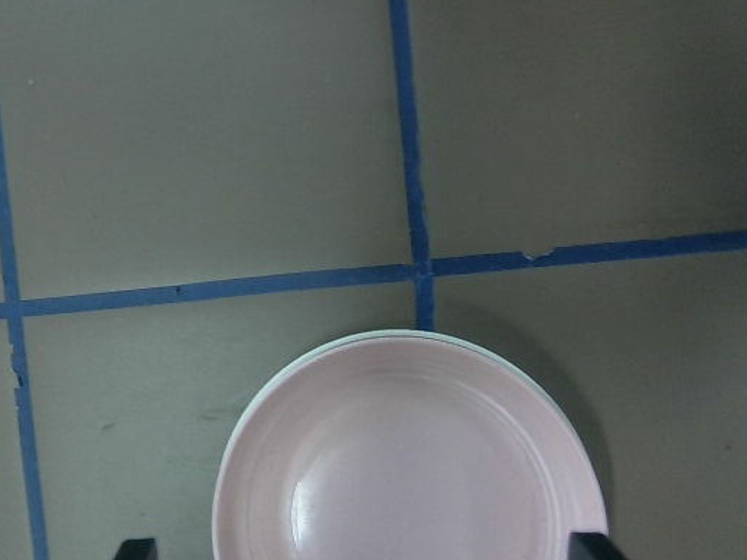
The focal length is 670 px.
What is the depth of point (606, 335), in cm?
36.7
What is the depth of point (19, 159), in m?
0.402
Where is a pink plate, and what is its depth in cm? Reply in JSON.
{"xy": [407, 487], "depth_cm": 37.7}
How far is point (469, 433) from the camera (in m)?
0.369
